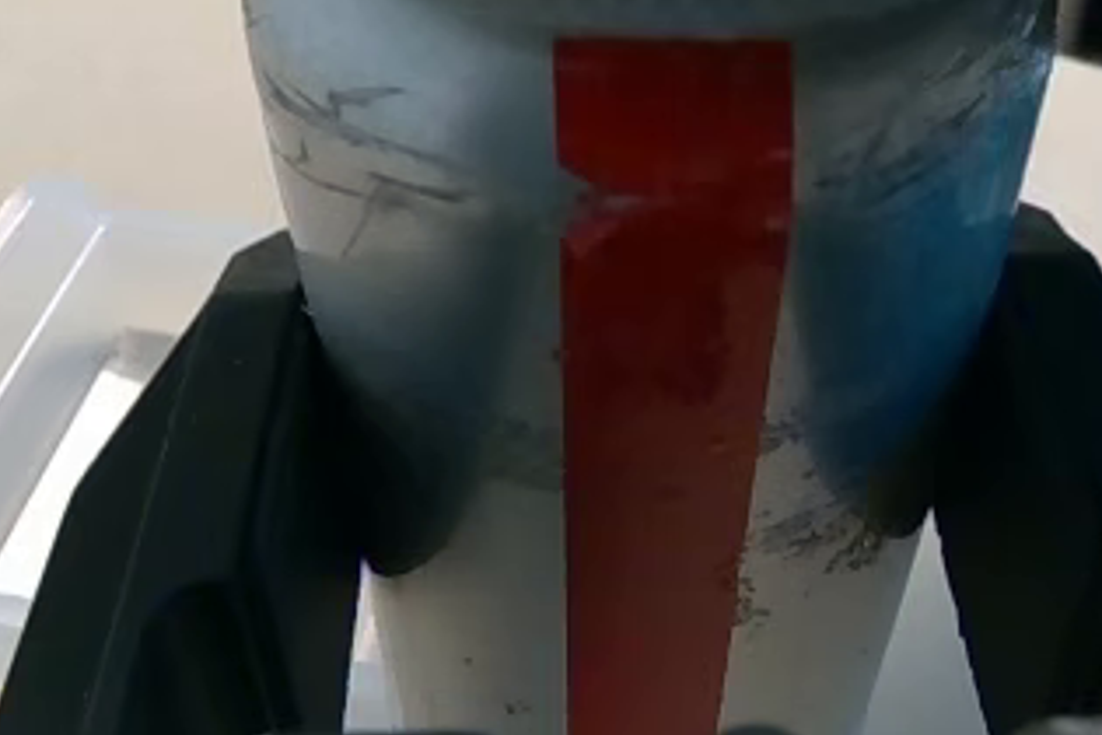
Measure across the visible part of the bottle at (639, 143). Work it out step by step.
Real size ≈ 4.6 cm
Endpoints: (271, 143), (1026, 143)
Apparent size = 1026 − 271 = 755 px
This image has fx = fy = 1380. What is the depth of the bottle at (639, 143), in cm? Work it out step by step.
Distance = focal length × real size / apparent size = 1380 × 4.6 / 755 = 8.4 cm
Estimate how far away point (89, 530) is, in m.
0.083
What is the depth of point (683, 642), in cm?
9.8
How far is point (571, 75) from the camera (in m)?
0.070
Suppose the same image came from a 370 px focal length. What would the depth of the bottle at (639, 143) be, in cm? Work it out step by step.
Distance = focal length × real size / apparent size = 370 × 4.6 / 755 = 2.3 cm
